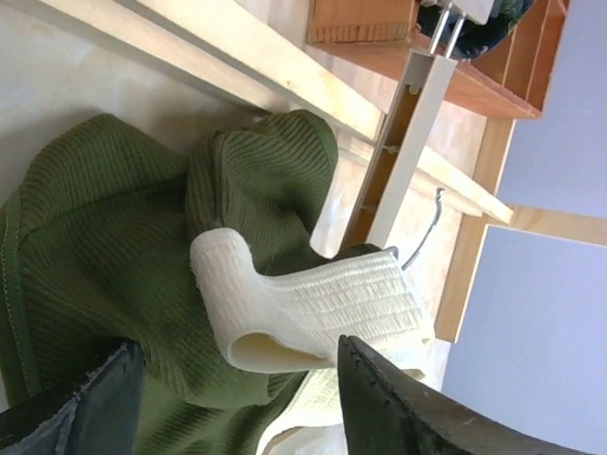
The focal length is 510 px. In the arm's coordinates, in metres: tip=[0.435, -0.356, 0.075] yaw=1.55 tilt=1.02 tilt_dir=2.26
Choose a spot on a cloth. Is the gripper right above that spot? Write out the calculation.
Cloth: at (105, 215)
Going straight down, the gripper lands at: (240, 348)
Offset right in the picture: about -0.016 m
Offset up in the picture: about 0.038 m
Picture right, in the arm's axes = (cos(yaw), sin(yaw)) = (cos(1.55), sin(1.55)) = (0.021, 1.000)
Picture up, in the arm's axes = (-sin(yaw), cos(yaw)) = (-1.000, 0.021)
Move = offset right * picture right + offset up * picture up = -0.016 * (0.021, 1.000) + 0.038 * (-1.000, 0.021) = (-0.038, -0.015) m
Target = tip + move = (0.435, -0.356) + (-0.038, -0.015) = (0.397, -0.371) m
Length of the move = sqrt((-0.038)^2 + (-0.015)^2) = 0.041 m
Lined up (within 0.02 m)? 0.041 >= 0.02, so no
